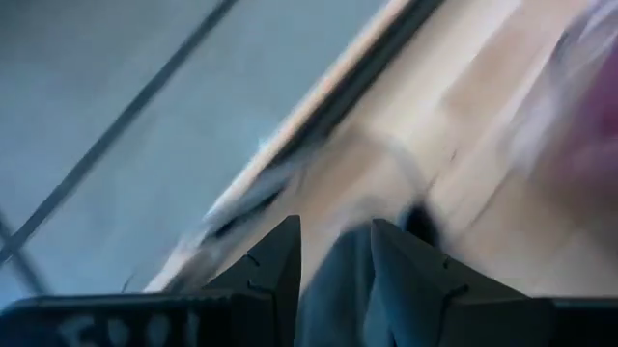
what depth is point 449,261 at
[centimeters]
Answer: 7.3 cm
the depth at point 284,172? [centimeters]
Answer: 26.9 cm
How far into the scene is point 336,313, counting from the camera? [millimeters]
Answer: 236 mm
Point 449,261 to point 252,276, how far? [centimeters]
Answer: 4.6 cm
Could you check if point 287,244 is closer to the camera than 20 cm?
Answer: yes
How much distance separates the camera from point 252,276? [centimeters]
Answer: 6.4 cm
